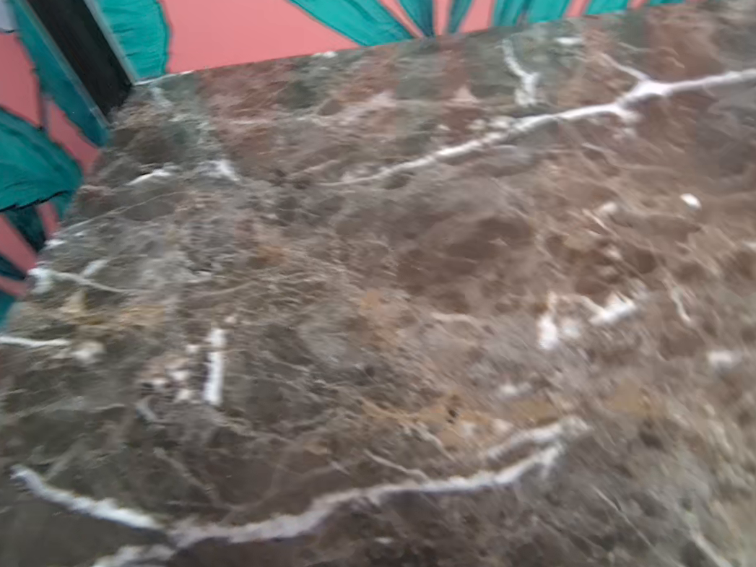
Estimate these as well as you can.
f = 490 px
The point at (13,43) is 0.04 metres above the table.
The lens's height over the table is 0.18 metres.
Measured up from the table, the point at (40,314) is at 0.00 metres.
